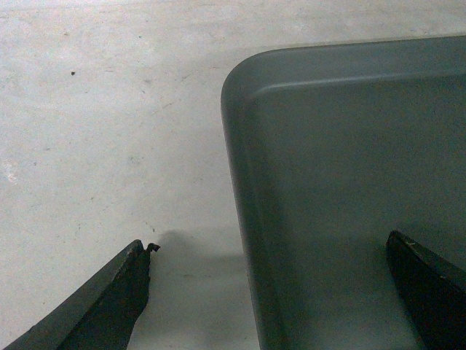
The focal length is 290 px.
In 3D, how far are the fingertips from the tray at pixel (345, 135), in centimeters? About 7.0 cm from the tray at pixel (345, 135).
